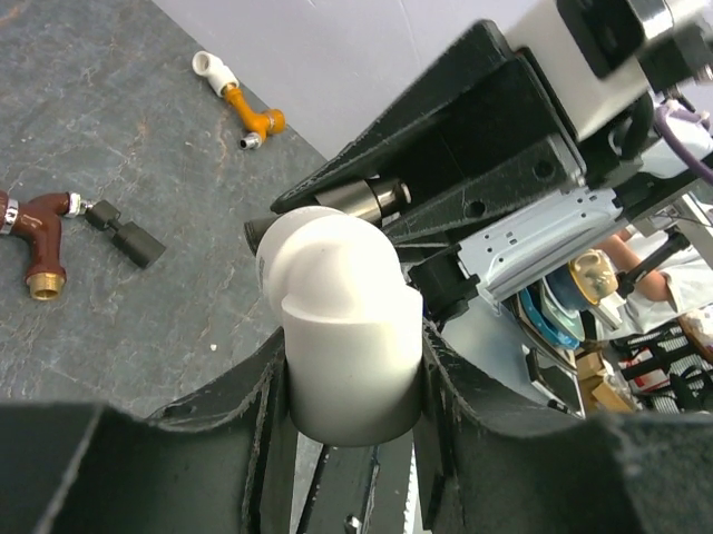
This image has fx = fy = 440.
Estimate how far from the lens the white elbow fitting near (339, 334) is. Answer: 9.6cm
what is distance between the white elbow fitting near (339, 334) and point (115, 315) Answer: 35.5cm
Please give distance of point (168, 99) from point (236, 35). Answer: 22.2cm
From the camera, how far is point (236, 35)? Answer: 72.8cm
